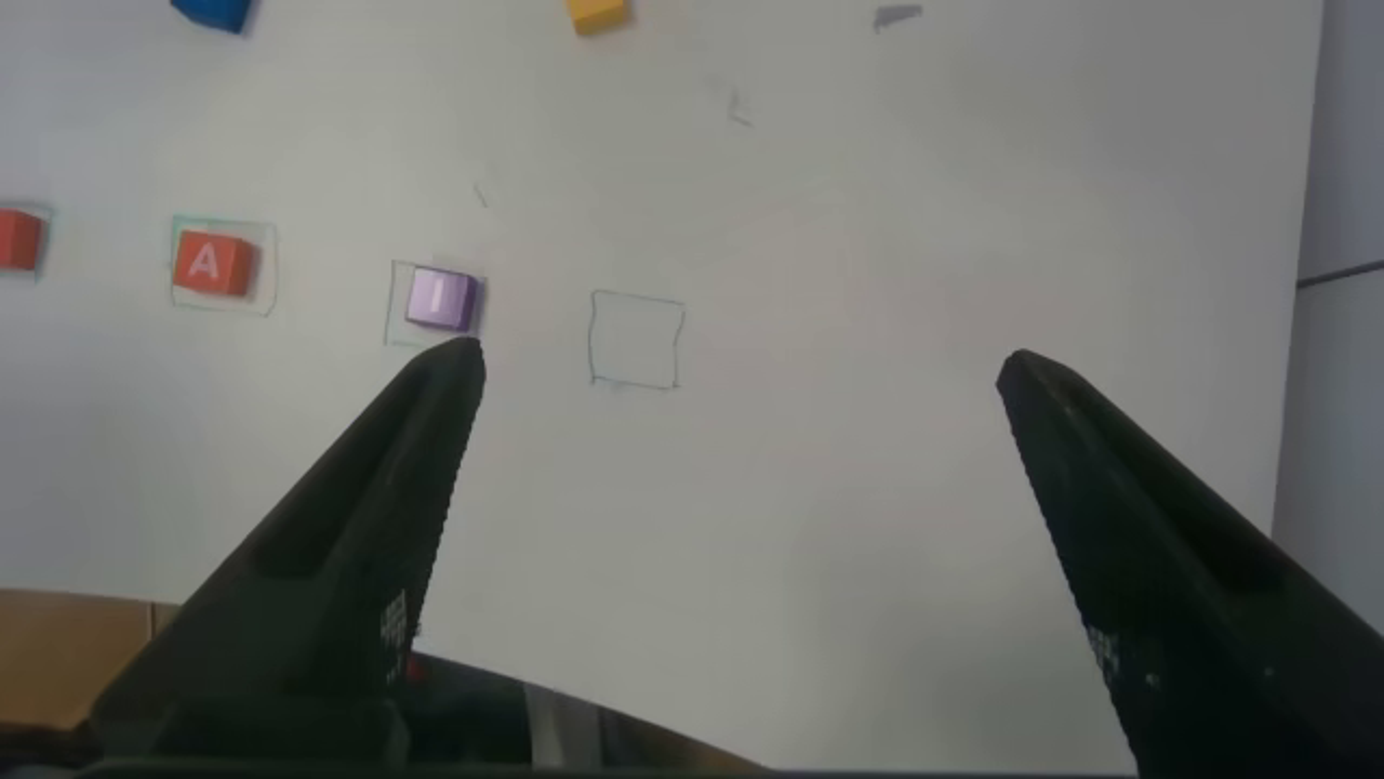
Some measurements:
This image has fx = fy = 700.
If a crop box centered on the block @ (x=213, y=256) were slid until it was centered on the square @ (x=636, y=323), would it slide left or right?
right
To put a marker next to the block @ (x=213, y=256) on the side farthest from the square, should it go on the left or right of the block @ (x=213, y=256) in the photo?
left
